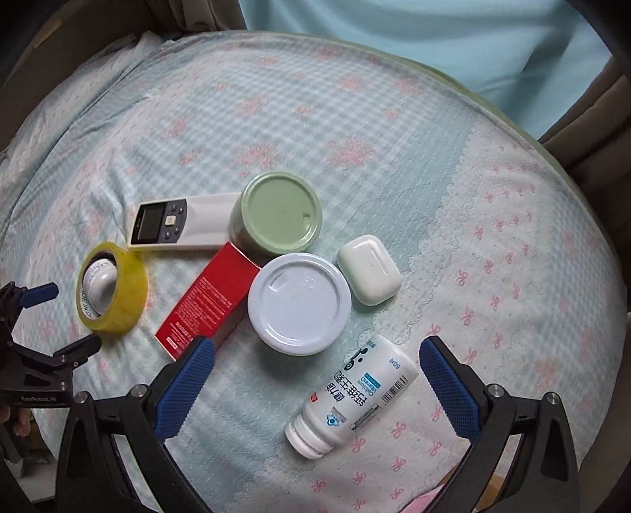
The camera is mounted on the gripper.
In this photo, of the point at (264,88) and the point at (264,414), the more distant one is the point at (264,88).
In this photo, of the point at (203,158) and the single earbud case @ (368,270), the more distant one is the point at (203,158).
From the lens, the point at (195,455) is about 15.8 cm away.
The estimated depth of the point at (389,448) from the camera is 16.1 cm.
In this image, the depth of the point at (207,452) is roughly 16.0 cm.
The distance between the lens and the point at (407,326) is 19.3 cm.
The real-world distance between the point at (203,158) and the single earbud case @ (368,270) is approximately 22.6 cm.
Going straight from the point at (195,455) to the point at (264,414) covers 9.1 cm.
